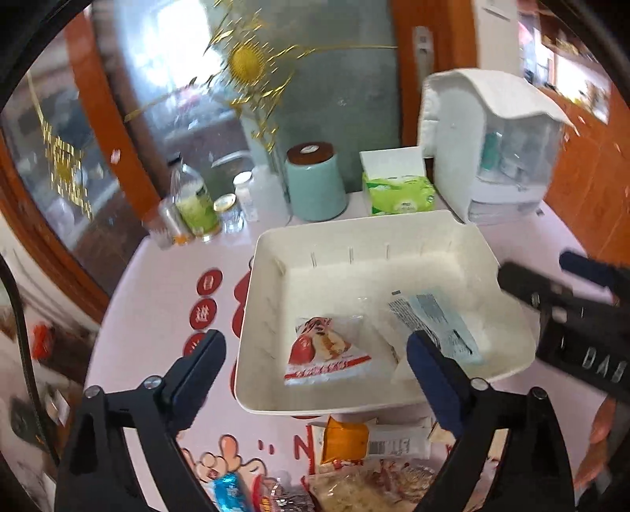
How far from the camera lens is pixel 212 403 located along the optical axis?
0.885ft

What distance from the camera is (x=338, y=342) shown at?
0.823 ft

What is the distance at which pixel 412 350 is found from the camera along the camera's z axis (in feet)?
0.335

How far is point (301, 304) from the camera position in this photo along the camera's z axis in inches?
13.93

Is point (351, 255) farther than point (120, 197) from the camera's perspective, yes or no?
No

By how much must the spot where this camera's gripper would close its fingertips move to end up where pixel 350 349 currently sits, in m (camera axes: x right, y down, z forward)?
(0.040, 0.053, 0.116)

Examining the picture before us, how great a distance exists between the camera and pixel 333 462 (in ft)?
0.643

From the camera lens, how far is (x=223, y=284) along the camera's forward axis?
40.7 centimetres

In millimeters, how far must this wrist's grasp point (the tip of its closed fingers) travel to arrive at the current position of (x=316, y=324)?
142

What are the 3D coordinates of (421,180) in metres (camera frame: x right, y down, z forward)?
(0.206, -0.163, 0.406)

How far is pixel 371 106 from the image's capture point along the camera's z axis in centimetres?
41.4

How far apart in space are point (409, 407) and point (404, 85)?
1.805 feet

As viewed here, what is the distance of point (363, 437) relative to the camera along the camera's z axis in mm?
191

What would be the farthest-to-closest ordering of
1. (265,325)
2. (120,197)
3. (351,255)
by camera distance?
(120,197) > (351,255) > (265,325)

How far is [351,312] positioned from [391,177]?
0.876ft

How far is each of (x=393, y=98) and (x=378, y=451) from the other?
0.586 metres

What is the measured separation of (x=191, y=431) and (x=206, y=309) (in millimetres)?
203

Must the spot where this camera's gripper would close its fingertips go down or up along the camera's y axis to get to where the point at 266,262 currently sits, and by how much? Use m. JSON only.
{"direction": "up", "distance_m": 0.041}

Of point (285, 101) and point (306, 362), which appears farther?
point (285, 101)

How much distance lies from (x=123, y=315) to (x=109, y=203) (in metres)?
1.183

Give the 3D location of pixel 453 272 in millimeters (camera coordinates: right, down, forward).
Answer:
(223, 9, 341)

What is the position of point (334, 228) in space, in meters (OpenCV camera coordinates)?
(0.030, -0.055, 0.338)

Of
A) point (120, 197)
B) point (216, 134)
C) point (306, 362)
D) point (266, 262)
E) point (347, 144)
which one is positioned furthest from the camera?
point (120, 197)

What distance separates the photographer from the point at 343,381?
267 mm

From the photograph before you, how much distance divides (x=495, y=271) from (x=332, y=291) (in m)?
0.234

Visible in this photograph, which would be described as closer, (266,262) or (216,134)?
(266,262)

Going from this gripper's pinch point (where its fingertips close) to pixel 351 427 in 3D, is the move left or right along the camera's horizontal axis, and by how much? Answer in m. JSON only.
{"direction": "right", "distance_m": 0.038}
